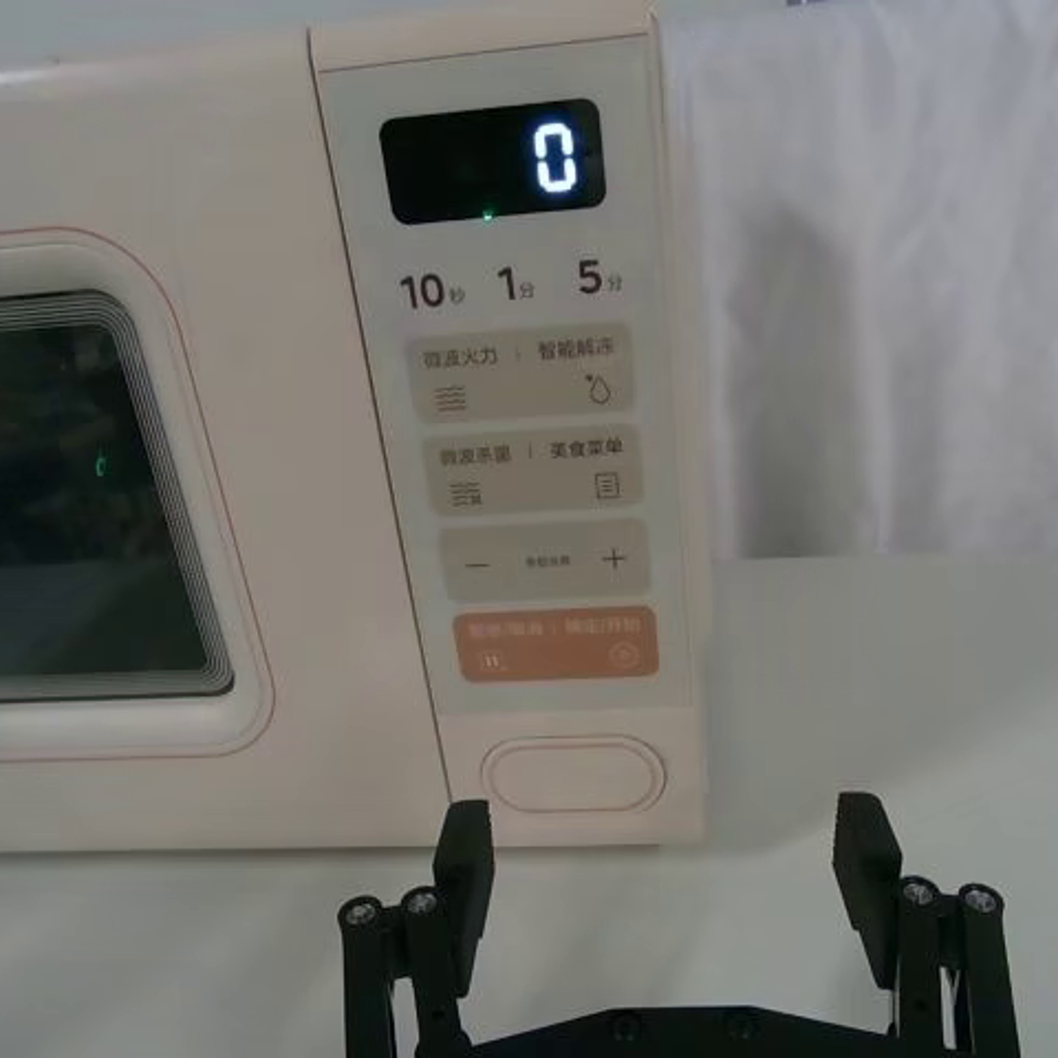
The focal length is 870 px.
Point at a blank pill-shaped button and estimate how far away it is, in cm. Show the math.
Pixel: (574, 779)
Edges: (483, 778), (664, 772)
Apparent span = sqrt((664 - 483)^2 + (778 - 772)^2) = 181 px
Real span ≈ 5.7 cm
Depth = focal length * real span / apparent span = 870 * 5.7 / 181 = 27.4 cm
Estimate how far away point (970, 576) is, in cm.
46.8
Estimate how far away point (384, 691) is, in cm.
26.3
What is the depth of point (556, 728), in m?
0.264
